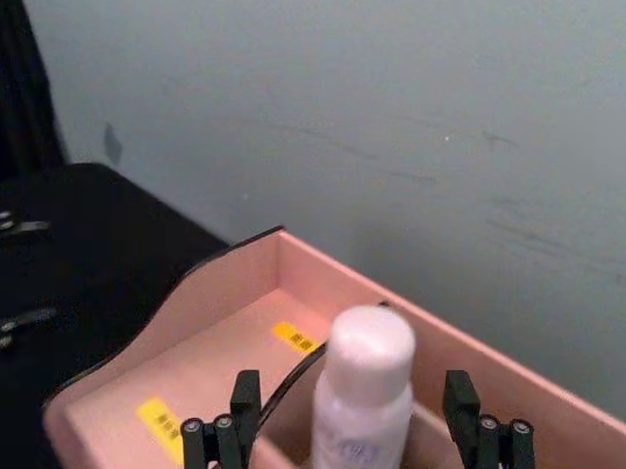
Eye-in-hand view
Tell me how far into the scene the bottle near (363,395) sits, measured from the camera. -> Estimated at 18.0 centimetres.
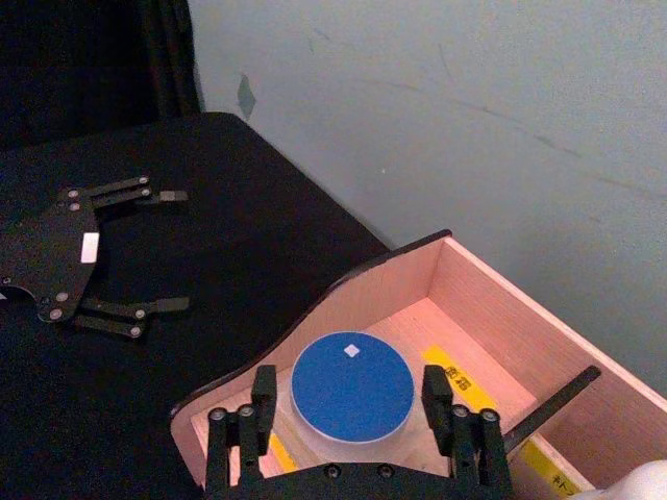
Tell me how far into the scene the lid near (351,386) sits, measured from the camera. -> Estimated at 15.4 centimetres.
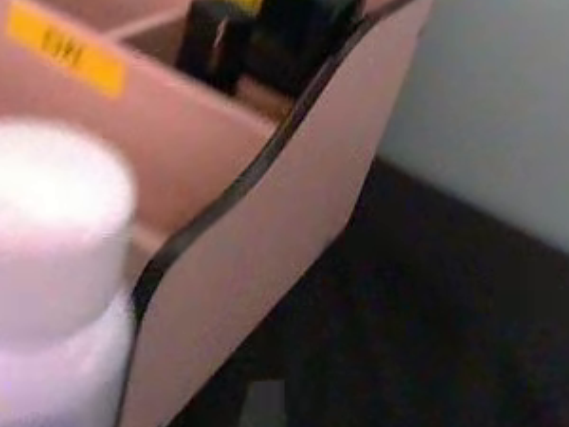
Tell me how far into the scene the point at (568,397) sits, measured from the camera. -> Estimated at 33.3 centimetres.
